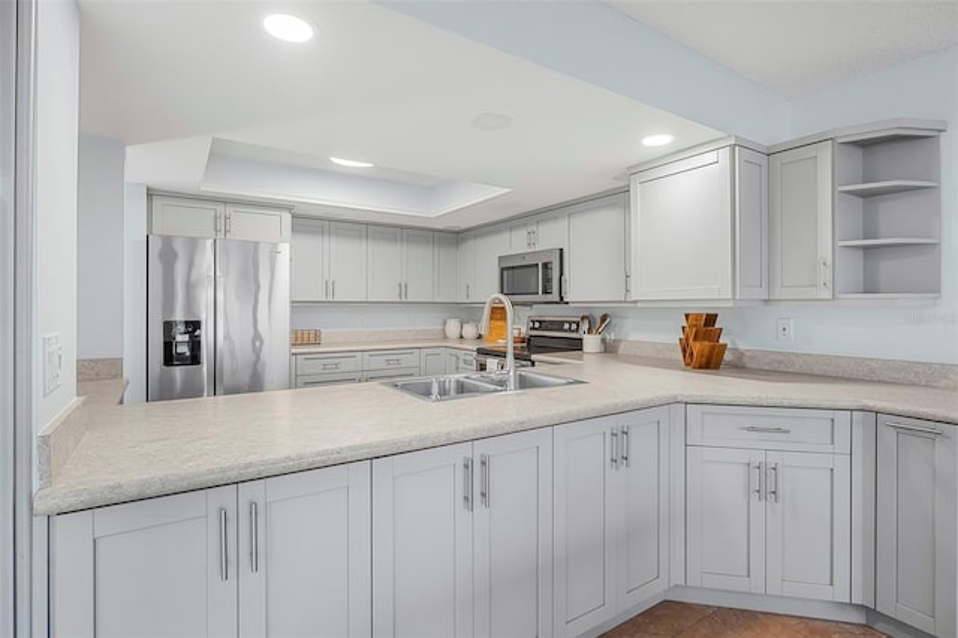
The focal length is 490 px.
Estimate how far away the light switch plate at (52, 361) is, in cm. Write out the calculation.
Edges: (50, 334), (50, 394)
Actual span ≈ 12.9 cm
Span in the image = 394 - 334 = 60 px
Distance from the camera = focal length * actual span / span in the image = 490 * 12.9 / 60 = 105.3 cm
